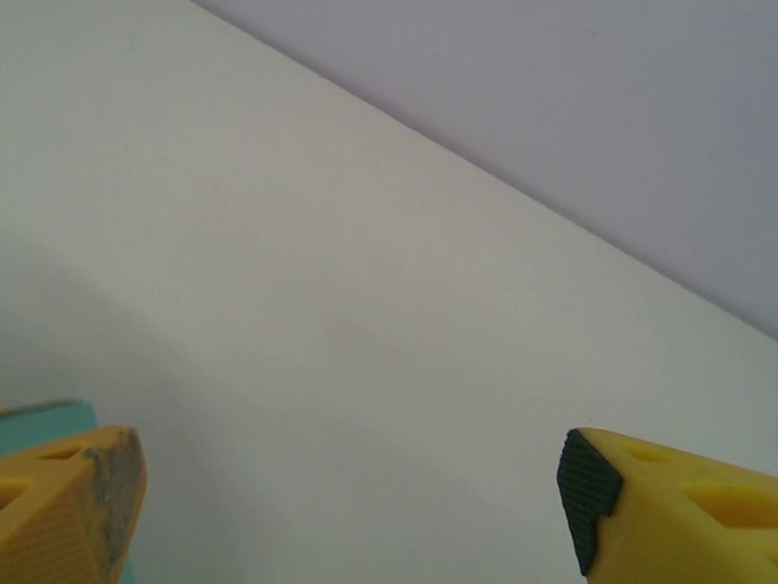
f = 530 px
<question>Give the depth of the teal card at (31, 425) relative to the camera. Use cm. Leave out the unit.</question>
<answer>19.3</answer>
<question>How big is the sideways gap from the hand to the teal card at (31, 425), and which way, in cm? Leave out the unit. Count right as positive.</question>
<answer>-11.9</answer>
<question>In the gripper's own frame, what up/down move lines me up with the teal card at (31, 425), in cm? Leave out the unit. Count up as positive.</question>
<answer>-6.7</answer>
